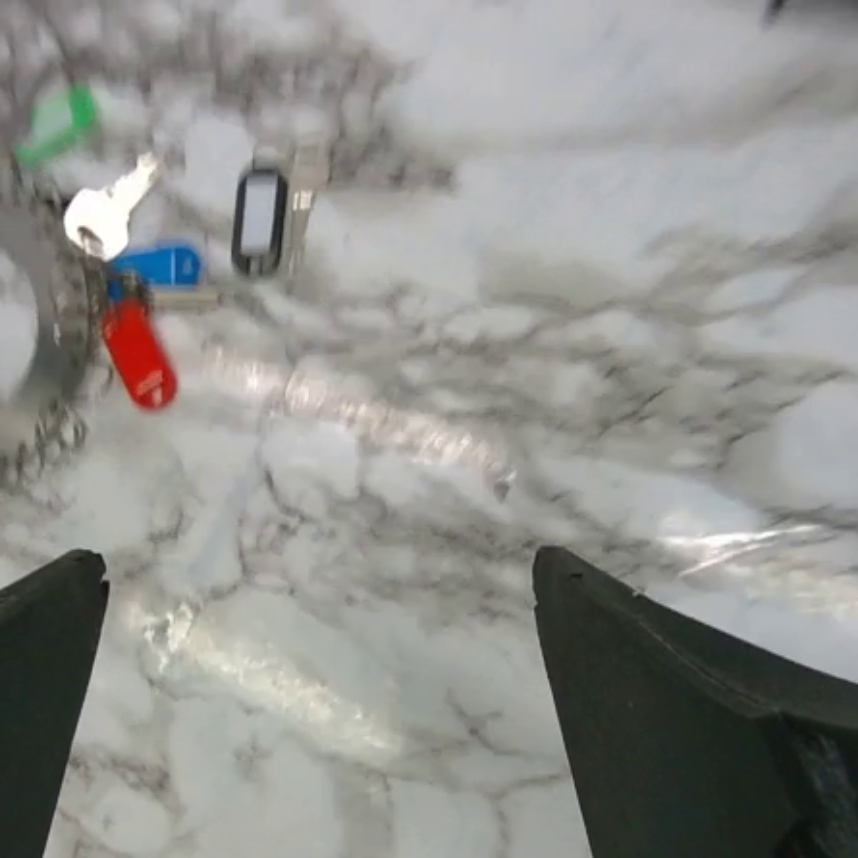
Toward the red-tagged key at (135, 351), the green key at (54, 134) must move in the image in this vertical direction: down.
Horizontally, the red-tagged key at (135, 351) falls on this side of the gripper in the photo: left
